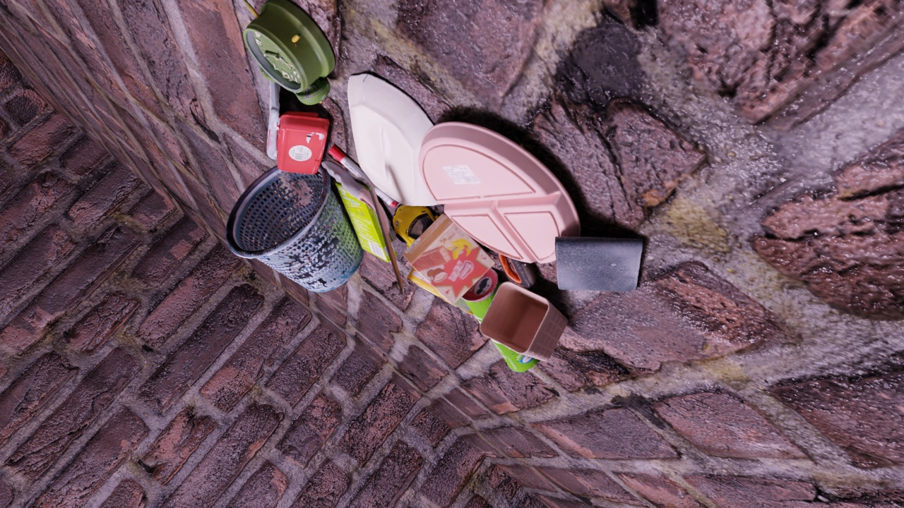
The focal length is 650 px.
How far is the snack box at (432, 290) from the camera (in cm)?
113.8
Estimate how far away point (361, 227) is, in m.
1.175
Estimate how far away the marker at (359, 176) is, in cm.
109.0
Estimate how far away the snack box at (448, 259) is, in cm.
98.5
